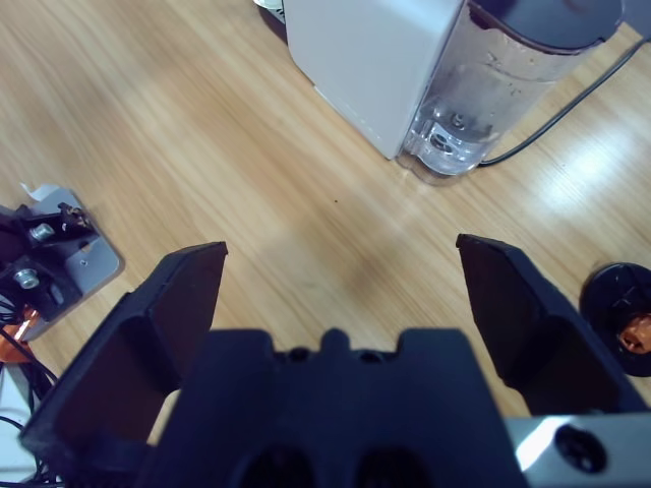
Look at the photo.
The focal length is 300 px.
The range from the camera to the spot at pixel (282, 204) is 30.8 centimeters.
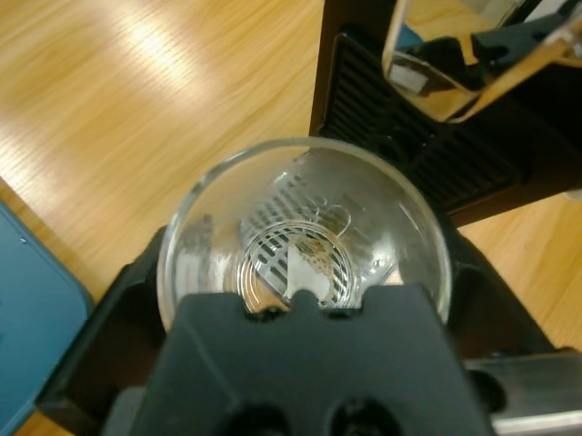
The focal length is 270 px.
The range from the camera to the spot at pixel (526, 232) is 19.4 centimeters.
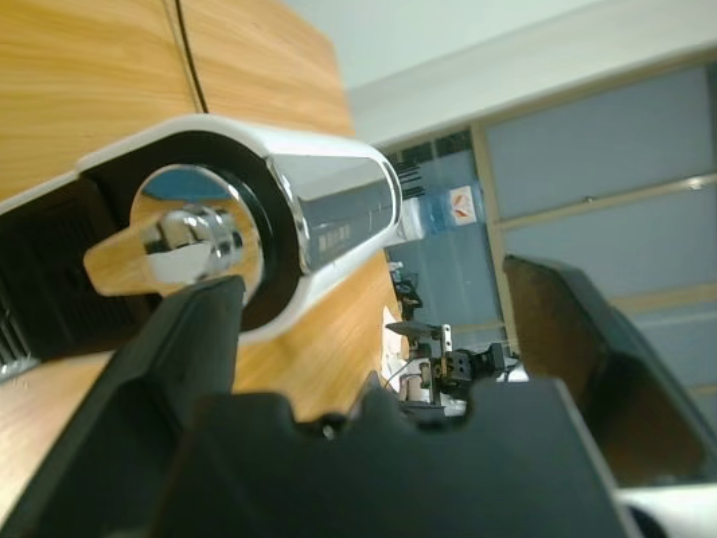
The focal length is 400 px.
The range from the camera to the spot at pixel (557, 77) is 198.6 centimeters.
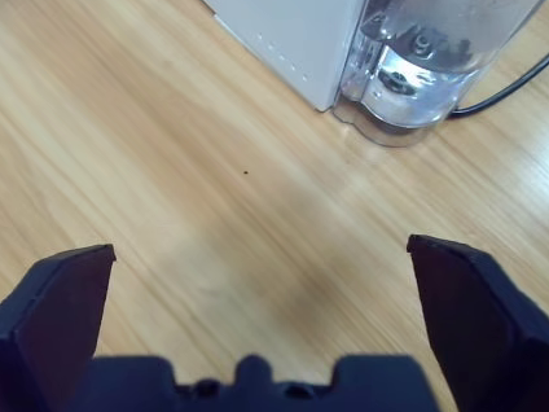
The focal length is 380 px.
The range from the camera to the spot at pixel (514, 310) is 7.9 centimeters.
